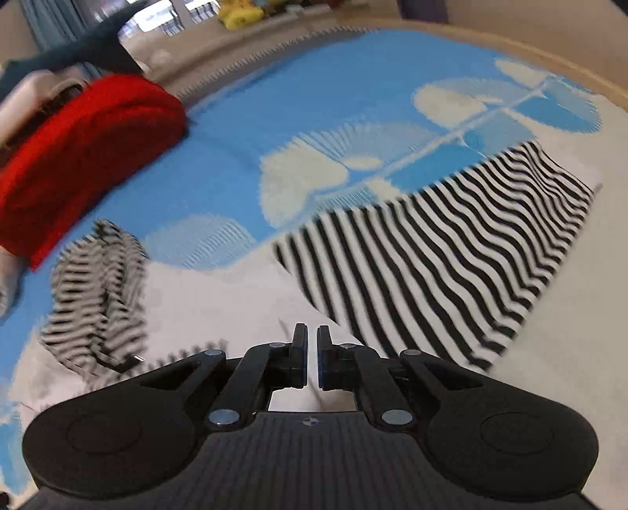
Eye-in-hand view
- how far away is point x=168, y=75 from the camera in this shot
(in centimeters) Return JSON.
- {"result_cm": 81.9}
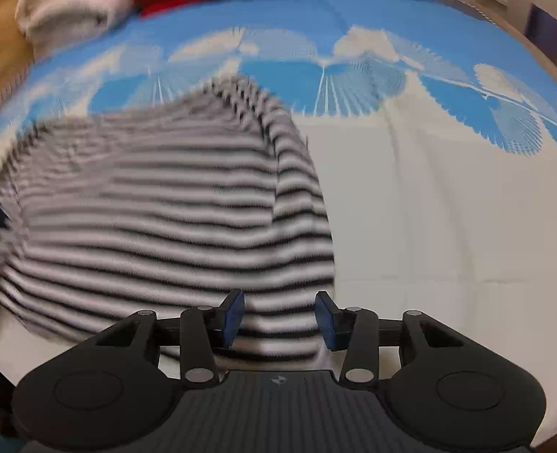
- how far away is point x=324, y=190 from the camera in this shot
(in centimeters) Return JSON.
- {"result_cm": 24.7}
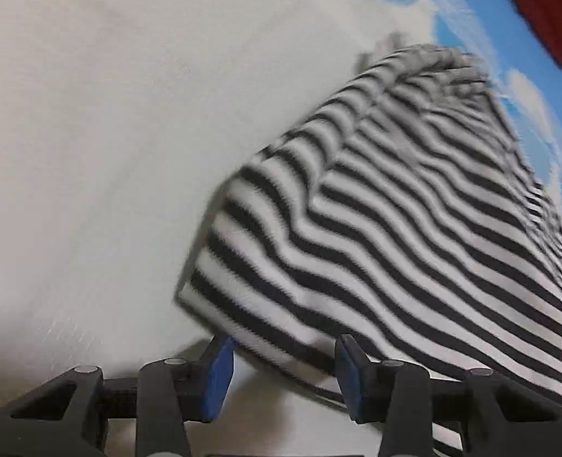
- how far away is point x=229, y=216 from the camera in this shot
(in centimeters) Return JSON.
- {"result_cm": 15.9}
